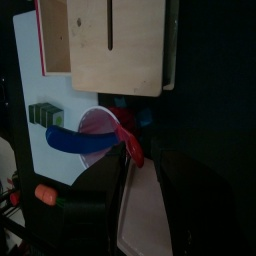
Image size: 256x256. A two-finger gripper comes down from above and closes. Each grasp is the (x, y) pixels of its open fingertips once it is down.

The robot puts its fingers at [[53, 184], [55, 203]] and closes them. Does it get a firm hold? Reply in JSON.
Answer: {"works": true}

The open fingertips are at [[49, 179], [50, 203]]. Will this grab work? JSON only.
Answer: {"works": true}

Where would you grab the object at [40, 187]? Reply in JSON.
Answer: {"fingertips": [[54, 183], [57, 206]]}

